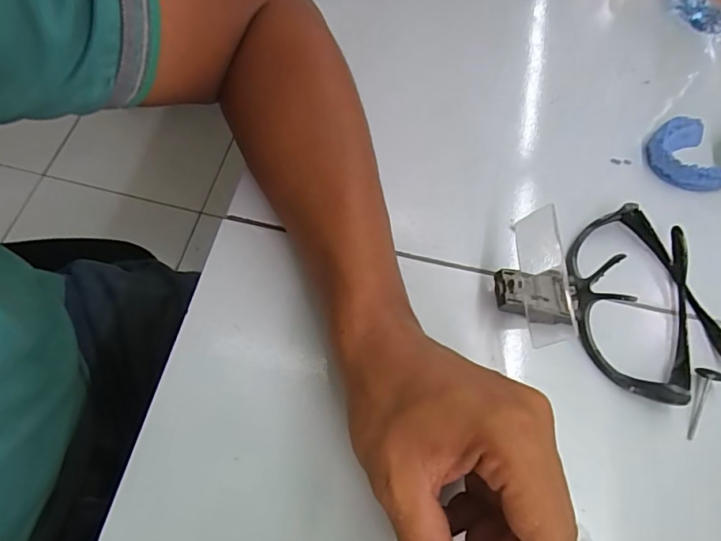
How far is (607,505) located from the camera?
0.893 ft

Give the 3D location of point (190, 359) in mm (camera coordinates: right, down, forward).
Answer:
(-100, 54, 292)

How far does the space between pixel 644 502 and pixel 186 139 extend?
120.5 centimetres

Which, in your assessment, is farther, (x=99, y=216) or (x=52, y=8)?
(x=99, y=216)

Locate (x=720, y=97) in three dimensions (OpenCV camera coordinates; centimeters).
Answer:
(35.3, -16.8, 48.9)

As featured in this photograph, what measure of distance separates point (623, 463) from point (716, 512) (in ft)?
0.172

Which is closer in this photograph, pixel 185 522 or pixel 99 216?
pixel 185 522

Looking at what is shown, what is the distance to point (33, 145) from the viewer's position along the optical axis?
4.049 ft

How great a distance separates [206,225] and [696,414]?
3.848 ft

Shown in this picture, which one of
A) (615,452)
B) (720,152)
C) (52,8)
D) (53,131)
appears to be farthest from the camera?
(53,131)

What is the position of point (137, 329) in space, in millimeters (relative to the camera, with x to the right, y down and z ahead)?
(-232, 63, 515)

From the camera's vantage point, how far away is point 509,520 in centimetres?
19.2

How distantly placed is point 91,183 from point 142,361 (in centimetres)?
94.3

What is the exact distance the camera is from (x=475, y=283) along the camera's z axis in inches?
13.06

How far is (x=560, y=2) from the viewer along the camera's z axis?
50.6cm

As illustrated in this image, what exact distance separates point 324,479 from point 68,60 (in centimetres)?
25.1

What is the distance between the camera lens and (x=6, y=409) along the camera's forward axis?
33.2 cm

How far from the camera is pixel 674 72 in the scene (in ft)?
1.642

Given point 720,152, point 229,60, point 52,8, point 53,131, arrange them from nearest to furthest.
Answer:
point 52,8, point 229,60, point 720,152, point 53,131

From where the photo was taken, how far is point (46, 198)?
4.135ft

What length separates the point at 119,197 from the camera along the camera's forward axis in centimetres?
127.8

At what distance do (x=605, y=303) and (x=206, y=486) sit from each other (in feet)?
0.904

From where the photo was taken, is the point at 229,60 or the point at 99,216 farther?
the point at 99,216
